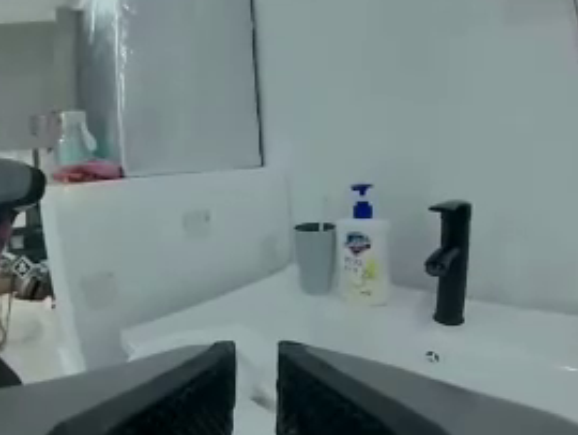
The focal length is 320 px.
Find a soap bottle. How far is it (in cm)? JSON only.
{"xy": [360, 241], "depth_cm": 50.2}
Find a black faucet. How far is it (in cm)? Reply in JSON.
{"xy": [446, 262], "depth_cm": 36.0}
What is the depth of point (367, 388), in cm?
7.6
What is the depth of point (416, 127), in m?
0.537
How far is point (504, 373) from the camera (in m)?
0.311
